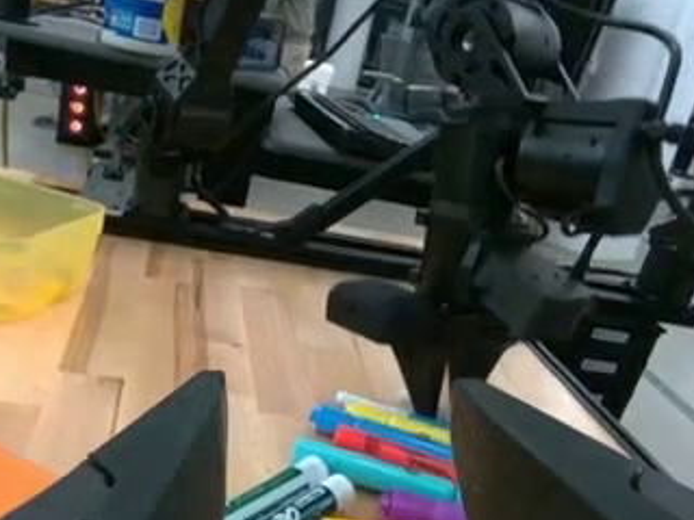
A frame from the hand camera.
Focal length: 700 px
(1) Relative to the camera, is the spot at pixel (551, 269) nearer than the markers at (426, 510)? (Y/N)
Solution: N
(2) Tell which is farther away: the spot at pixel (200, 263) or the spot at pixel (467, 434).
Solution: the spot at pixel (200, 263)
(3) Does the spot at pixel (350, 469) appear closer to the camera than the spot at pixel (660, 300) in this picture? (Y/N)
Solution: Y
